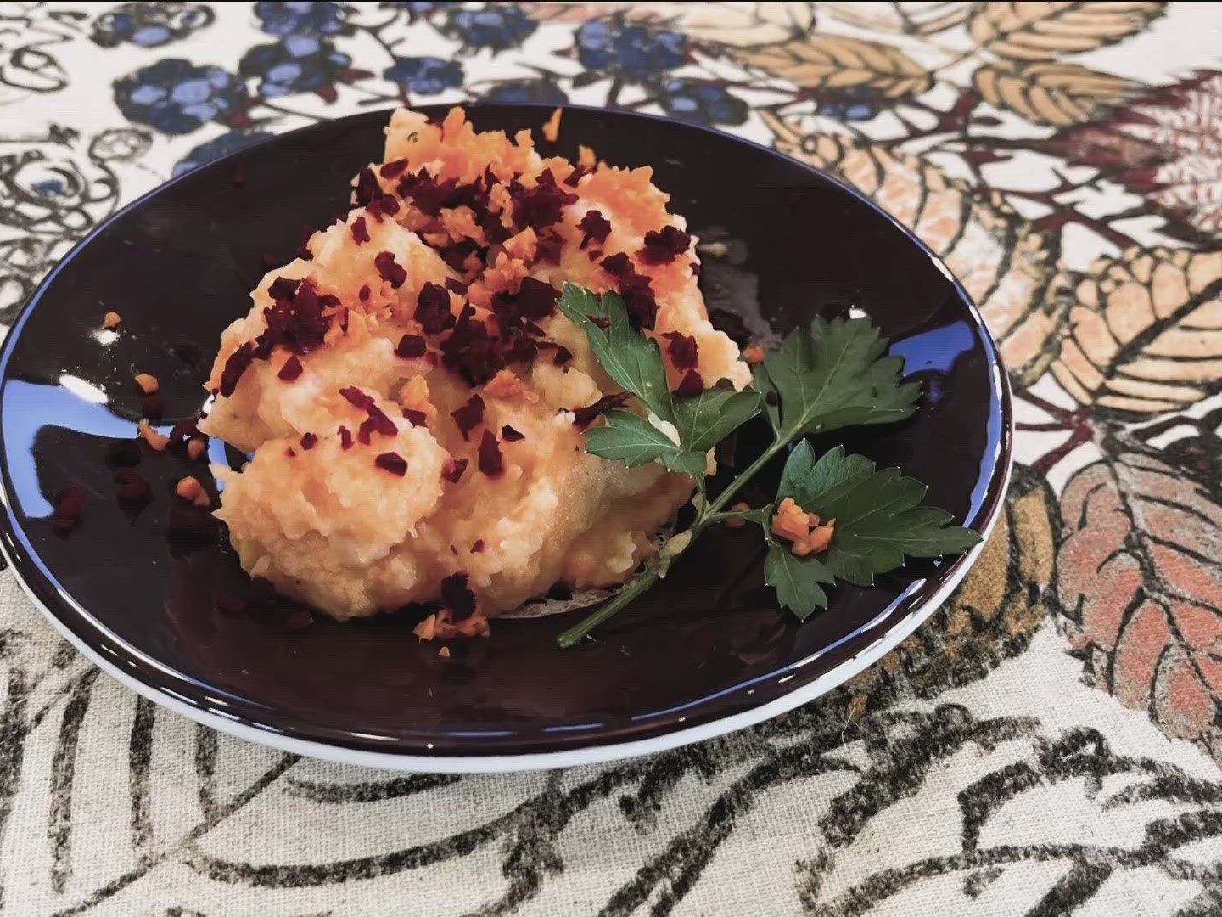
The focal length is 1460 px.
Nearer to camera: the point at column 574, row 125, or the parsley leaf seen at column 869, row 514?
parsley leaf seen at column 869, row 514
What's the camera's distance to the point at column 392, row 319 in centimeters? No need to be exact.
27
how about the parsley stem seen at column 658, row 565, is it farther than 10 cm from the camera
yes
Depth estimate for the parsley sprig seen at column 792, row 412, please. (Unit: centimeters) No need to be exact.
28
